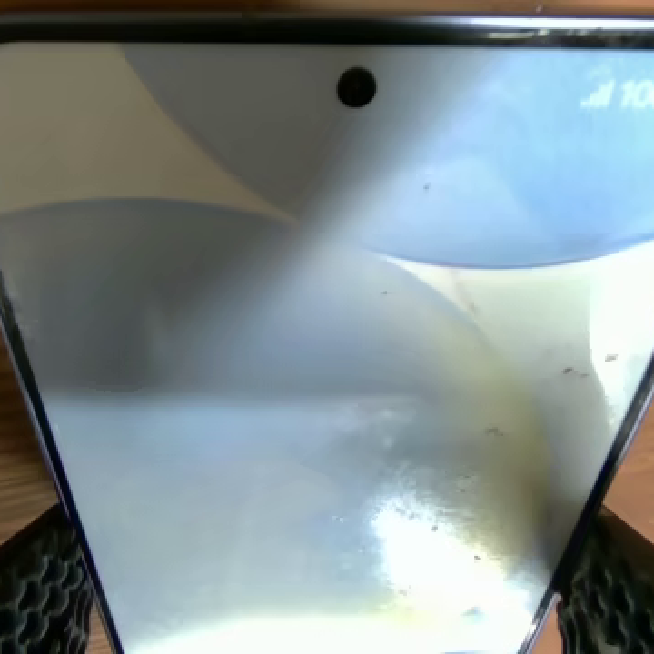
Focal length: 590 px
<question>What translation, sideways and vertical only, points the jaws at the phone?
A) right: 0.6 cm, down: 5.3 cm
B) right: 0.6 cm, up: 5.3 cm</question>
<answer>B</answer>
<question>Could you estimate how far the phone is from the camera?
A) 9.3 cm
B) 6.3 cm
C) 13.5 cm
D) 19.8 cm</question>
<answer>B</answer>
